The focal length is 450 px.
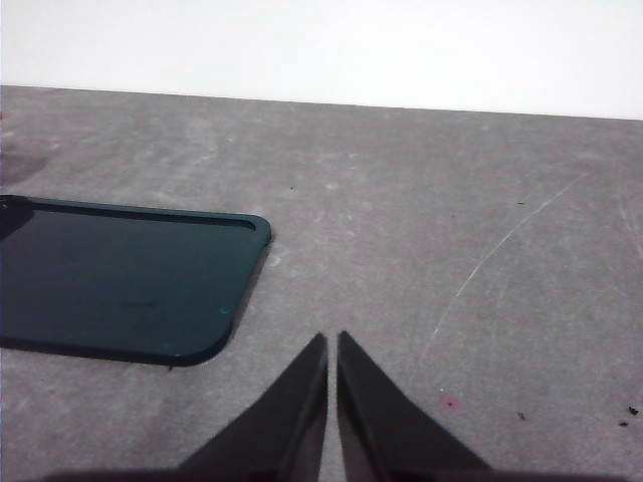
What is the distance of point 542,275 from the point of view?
343 mm

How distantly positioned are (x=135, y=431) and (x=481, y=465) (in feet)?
0.691

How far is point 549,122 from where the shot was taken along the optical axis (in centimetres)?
64.1

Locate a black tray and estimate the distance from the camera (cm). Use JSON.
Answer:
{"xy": [121, 276], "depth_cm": 32.8}

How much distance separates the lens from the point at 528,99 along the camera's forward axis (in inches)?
25.64

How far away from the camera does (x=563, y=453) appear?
223 mm

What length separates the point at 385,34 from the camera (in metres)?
0.625

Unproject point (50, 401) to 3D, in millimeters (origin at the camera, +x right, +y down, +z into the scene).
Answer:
(-148, 86, 242)

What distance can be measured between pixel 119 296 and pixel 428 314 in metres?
0.210

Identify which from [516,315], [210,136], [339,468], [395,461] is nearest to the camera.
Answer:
[395,461]

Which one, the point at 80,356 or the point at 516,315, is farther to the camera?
the point at 516,315

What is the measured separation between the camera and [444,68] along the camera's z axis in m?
0.641

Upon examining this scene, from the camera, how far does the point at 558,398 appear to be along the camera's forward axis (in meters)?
0.250

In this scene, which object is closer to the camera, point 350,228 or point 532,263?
point 532,263

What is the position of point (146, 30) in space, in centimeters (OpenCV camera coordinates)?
(-26.4, -30.2, 65.6)

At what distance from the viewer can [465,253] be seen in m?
0.366

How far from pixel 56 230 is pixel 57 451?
216 mm
